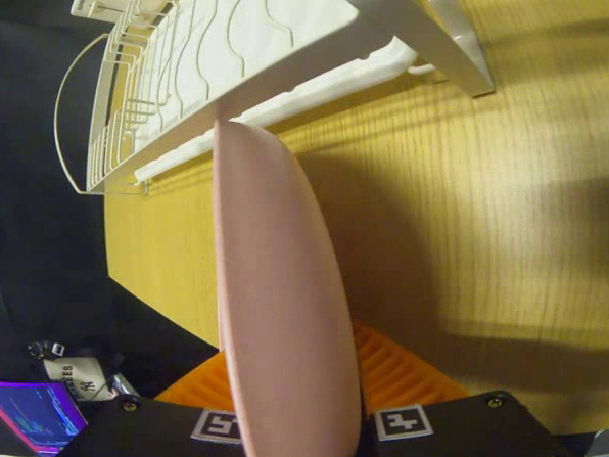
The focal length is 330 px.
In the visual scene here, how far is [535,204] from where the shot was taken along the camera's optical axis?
4.15 inches

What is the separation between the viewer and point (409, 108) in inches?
5.63

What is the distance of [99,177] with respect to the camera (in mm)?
342

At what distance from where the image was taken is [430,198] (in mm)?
138

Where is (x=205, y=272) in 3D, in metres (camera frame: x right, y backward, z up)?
(-0.085, -0.280, -0.045)

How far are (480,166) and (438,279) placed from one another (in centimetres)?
5.8

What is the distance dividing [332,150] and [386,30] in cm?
10.9

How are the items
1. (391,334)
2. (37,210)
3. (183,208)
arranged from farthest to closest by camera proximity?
(37,210), (183,208), (391,334)

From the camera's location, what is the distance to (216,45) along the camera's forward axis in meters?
0.268

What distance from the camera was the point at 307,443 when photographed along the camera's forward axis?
0.063 meters

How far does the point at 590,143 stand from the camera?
0.284ft

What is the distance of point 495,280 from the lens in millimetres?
118

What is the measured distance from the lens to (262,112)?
189mm

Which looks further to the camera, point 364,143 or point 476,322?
point 364,143

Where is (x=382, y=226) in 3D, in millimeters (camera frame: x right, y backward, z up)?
(37, -156, 1)

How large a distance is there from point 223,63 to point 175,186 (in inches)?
5.91

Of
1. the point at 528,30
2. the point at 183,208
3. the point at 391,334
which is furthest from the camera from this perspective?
the point at 183,208

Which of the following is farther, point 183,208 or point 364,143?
point 183,208

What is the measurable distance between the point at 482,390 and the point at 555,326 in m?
0.046

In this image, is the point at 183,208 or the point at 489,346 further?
the point at 183,208

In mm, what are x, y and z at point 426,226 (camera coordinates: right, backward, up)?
(53, -140, 0)

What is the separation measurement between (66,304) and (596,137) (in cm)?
108.4

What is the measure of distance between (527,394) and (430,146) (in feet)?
0.445
